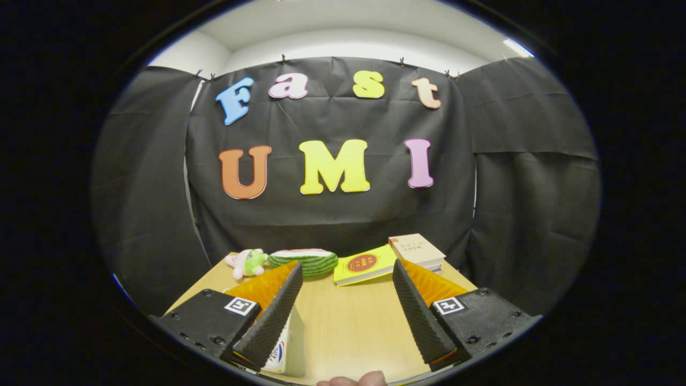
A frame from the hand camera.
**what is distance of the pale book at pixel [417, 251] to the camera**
I'd say 0.641 m.

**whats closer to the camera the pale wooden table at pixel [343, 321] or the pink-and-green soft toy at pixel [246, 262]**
Closer: the pale wooden table

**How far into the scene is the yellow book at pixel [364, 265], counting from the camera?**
That's 0.639 m.

